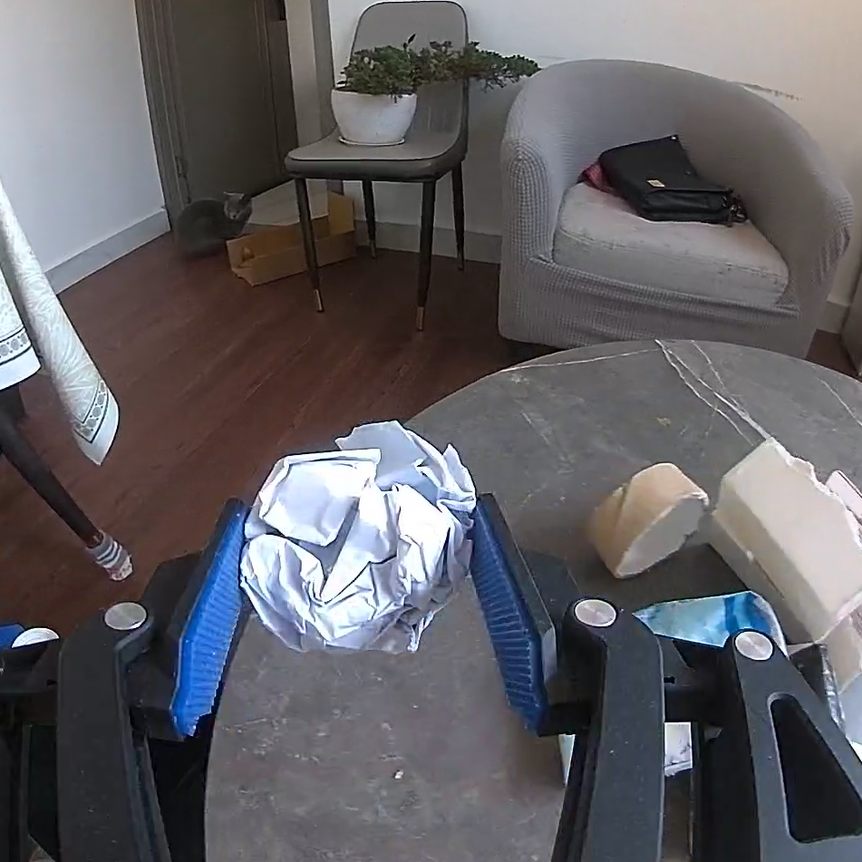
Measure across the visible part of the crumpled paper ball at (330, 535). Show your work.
Real size ~ 4.4 cm
Endpoints: (245, 533), (467, 540)
Size in pixels = sqrt((467 - 245)**2 + (540 - 533)**2) = 222 px
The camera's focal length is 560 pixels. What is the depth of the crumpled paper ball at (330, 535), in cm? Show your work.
Depth = focal length * real size / size in pixels = 560 * 4.4 / 222 = 11.1 cm
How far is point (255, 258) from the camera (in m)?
1.821
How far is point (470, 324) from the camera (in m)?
1.410
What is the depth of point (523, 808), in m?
0.127
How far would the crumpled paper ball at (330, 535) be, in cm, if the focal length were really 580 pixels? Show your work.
Depth = focal length * real size / size in pixels = 580 * 4.4 / 222 = 11.5 cm
